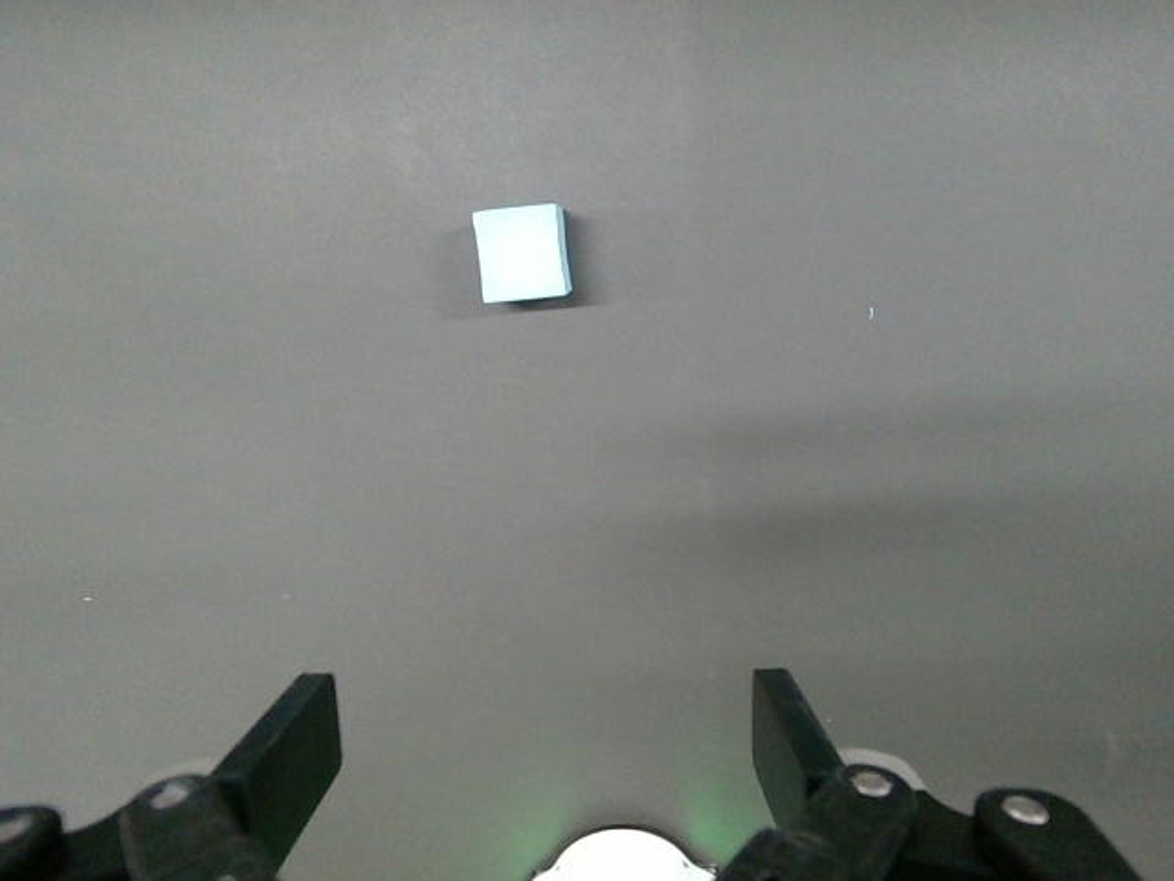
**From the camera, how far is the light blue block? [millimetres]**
490

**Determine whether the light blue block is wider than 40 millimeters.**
yes

